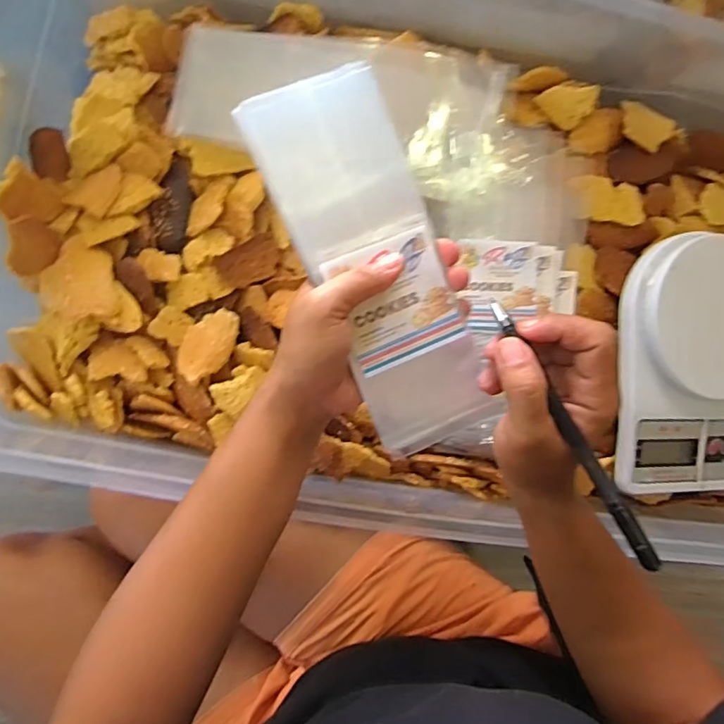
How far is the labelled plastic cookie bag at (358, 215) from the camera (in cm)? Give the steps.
Edge pixels: (294, 82), (454, 433)
True size across the line of sight: about 23.9 cm
Apparent size = sqrt((454 - 294)^2 + (433 - 82)^2) = 386 px
Focal length: about 540 px
Distance from the camera = focal length * true size / apparent size = 540 * 23.9 / 386 = 33.4 cm
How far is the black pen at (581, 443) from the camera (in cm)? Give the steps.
Edge pixels: (490, 303), (656, 570)
True size across the line of sight: about 17.1 cm
Apparent size = sqrt((656 - 490)^2 + (570 - 303)^2) = 314 px
Distance from the camera = focal length * true size / apparent size = 540 * 17.1 / 314 = 29.4 cm
